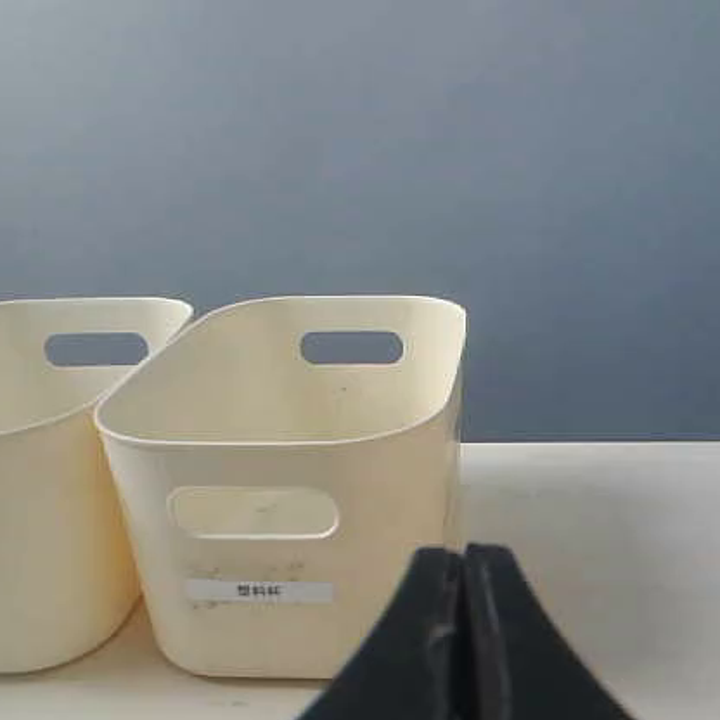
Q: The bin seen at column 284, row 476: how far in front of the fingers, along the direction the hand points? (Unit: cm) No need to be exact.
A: 25 centimetres
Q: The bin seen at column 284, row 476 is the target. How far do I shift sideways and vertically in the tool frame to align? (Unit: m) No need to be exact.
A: 0.08 metres left / 0.10 metres down
